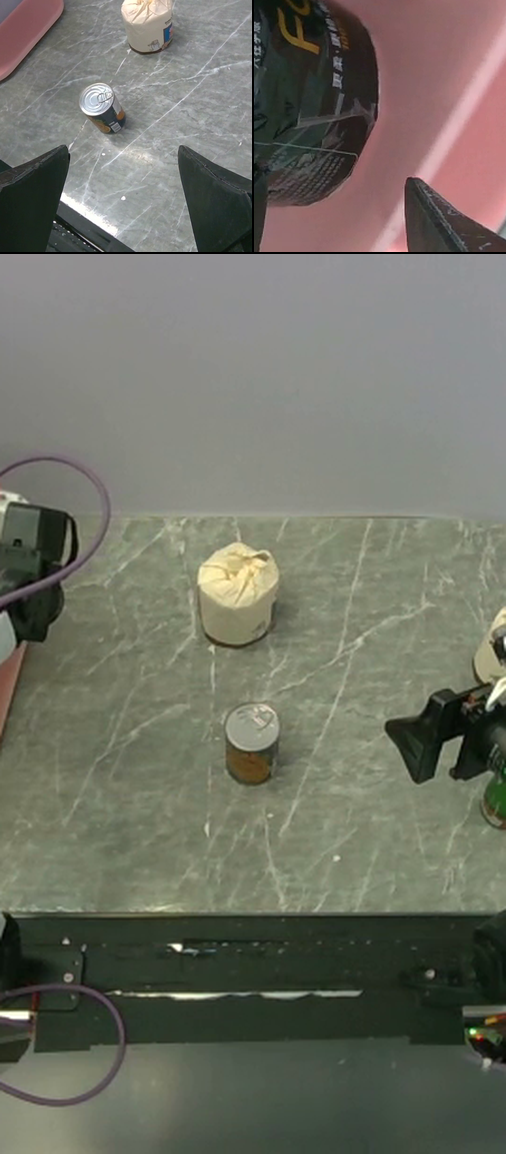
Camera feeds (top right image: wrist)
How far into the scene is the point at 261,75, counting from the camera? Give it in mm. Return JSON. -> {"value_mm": 126}
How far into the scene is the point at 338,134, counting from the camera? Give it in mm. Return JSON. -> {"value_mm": 163}
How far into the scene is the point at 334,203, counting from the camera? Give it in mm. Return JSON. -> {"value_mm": 196}
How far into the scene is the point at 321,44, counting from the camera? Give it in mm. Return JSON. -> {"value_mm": 149}
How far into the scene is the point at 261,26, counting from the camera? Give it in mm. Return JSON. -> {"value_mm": 126}
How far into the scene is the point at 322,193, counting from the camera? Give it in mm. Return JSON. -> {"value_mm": 185}
